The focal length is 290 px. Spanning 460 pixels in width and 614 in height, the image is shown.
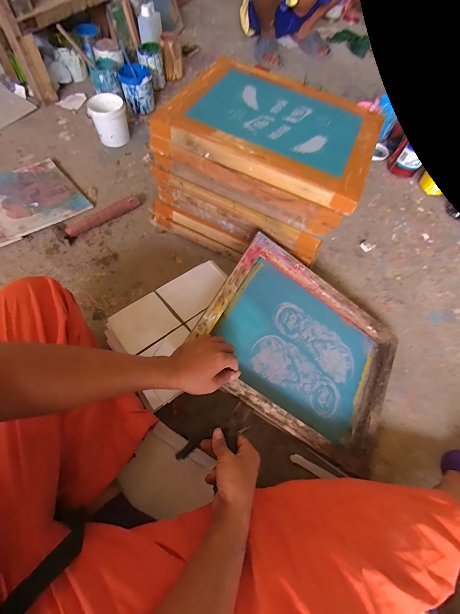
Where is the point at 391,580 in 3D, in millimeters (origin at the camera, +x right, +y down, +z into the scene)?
(224, 379, 399)

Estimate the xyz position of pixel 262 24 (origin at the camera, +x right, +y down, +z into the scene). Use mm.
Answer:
(137, -1192, 1215)

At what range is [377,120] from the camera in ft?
2.341

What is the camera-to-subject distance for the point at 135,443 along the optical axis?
0.513 metres

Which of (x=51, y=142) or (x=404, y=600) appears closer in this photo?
(x=404, y=600)

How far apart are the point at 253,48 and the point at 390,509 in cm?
177.9

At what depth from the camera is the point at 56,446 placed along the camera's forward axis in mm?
453

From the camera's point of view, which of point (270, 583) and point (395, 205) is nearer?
point (270, 583)

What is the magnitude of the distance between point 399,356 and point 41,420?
788mm

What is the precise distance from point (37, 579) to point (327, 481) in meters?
0.442

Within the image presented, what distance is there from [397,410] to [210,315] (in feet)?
1.648

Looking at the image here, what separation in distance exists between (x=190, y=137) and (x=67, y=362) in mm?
503

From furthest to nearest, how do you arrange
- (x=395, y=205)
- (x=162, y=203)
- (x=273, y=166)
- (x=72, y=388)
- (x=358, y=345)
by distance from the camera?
(x=395, y=205) → (x=162, y=203) → (x=358, y=345) → (x=273, y=166) → (x=72, y=388)

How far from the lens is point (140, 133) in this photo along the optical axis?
1.019m

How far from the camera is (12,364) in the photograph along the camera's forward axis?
31.3cm

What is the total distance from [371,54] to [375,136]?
1130 millimetres

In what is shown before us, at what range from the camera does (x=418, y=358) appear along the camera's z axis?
740mm

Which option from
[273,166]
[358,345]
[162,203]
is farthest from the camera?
[162,203]

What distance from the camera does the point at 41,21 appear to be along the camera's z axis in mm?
924

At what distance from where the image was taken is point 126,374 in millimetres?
412

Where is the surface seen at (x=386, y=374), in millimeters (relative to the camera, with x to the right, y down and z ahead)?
(368, 157, 675)

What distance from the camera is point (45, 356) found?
1.109ft

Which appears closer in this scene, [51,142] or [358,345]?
[358,345]
